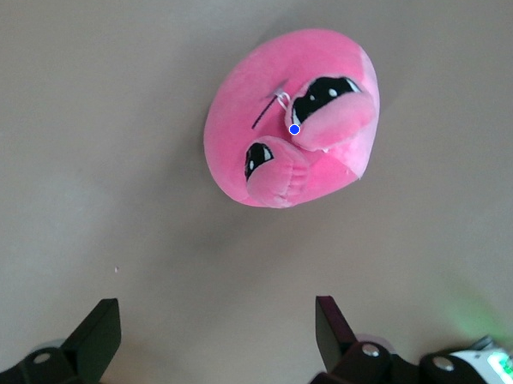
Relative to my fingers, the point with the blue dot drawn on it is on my right.
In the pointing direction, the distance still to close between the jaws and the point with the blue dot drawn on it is 79 millimeters.
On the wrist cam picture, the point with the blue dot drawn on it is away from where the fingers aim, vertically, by 88 millimeters up.
